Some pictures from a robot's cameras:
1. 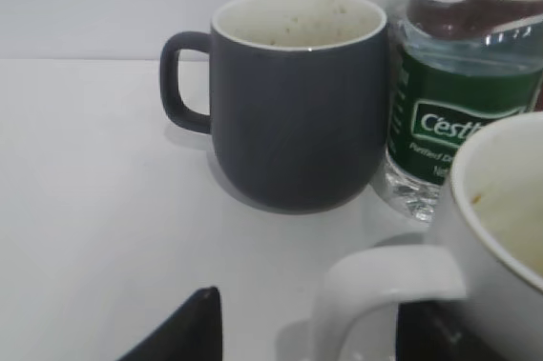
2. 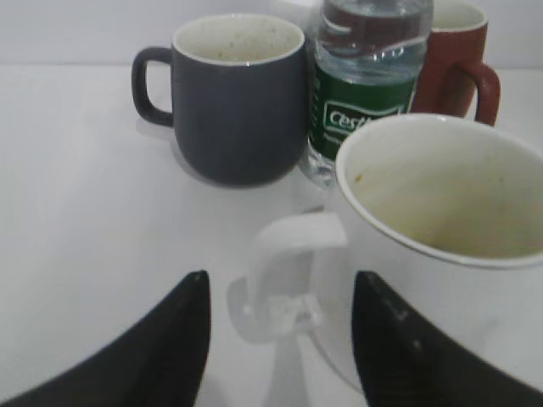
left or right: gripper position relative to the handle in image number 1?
right

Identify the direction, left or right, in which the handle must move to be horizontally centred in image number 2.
left

